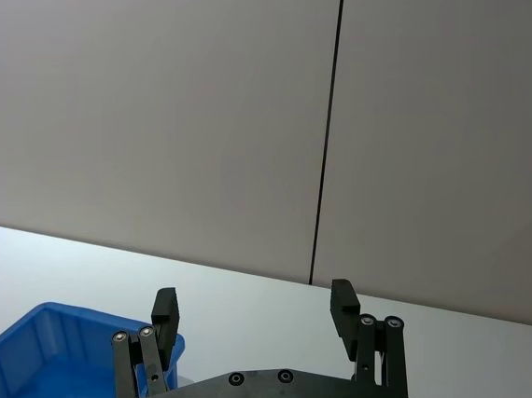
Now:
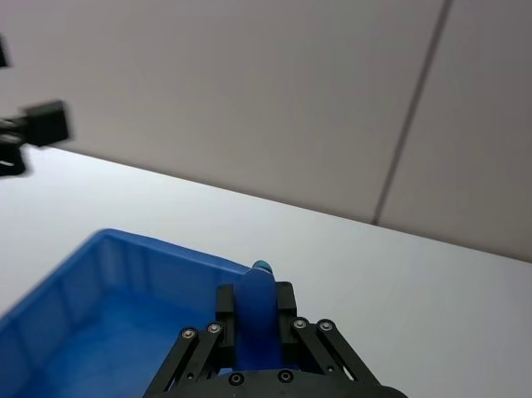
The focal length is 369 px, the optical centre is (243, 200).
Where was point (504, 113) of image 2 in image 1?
[391, 179]
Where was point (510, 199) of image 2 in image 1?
[416, 252]
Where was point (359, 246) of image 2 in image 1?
[291, 304]
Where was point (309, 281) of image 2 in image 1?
[238, 341]
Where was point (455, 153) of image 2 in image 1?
[361, 214]
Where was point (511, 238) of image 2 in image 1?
[426, 286]
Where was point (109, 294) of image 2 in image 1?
[50, 364]
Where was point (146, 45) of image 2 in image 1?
[97, 141]
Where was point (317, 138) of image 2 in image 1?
[246, 210]
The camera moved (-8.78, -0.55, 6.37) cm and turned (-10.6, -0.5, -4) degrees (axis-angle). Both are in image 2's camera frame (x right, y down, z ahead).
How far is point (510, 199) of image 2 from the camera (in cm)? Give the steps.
In image 1: (416, 252)
Lens distortion: small
Corrected for the turn = (416, 252) rotated by (10.6, 0.5, 4) degrees = (416, 195)
Disparity in x = 416 − 510 = -94 px
Pixels from centre = 416 − 243 = 173 px
Depth = (focal length × move right − pixels from centre × move ahead) / disparity = (369 × (-8.78) − 173 × 6.37) / (-94) = (-3239.82 − 1102.01) / (-94) = -4341.83 / (-94) = 46.2 cm
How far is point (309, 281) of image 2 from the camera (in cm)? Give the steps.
In image 1: (238, 341)
Lens distortion: small
Corrected for the turn = (238, 341) rotated by (10.6, 0.5, 4) degrees = (234, 267)
Disparity in x = 234 − 309 = -75 px
Pixels from centre = 234 − 243 = -9 px
Depth = (focal length × move right − pixels from centre × move ahead) / disparity = (369 × (-8.78) − (-9) × 6.37) / (-75) = (-3239.82 − (-57.33)) / (-75) = -3182.49 / (-75) = 42.4 cm
